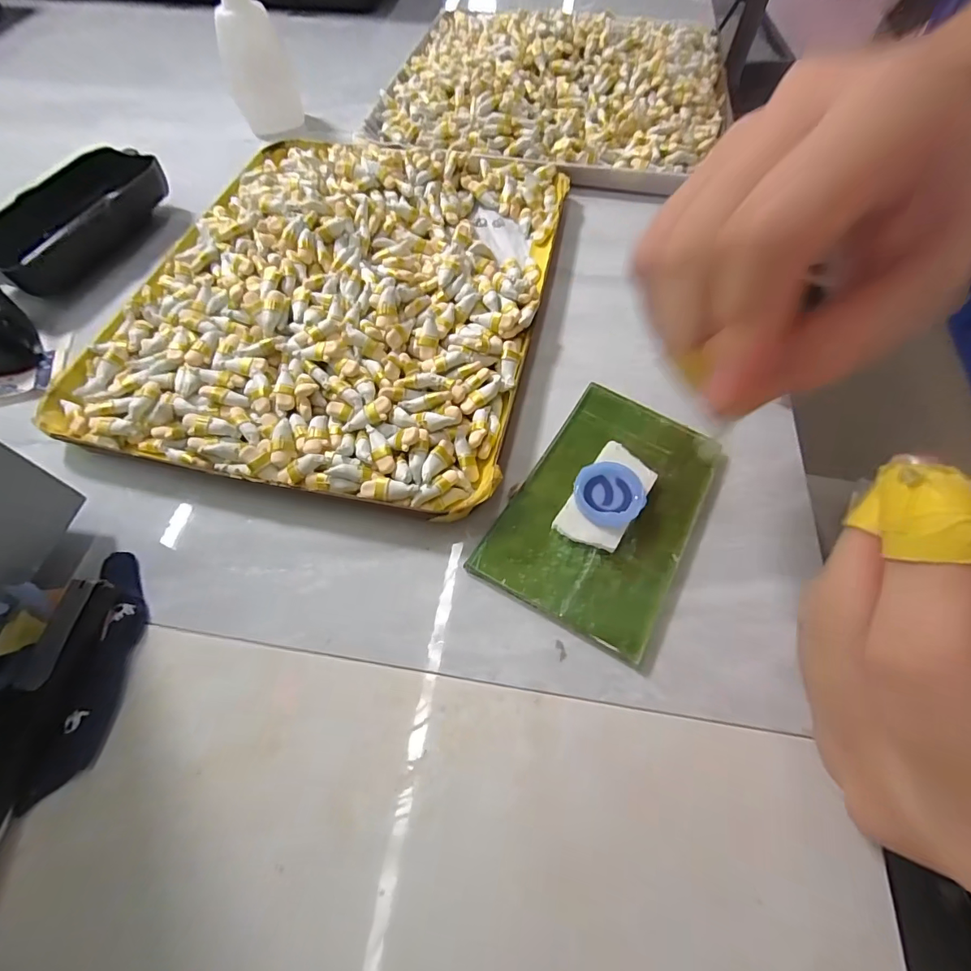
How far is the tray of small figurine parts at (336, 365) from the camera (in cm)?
24.0
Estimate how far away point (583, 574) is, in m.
0.181
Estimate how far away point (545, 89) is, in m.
0.322
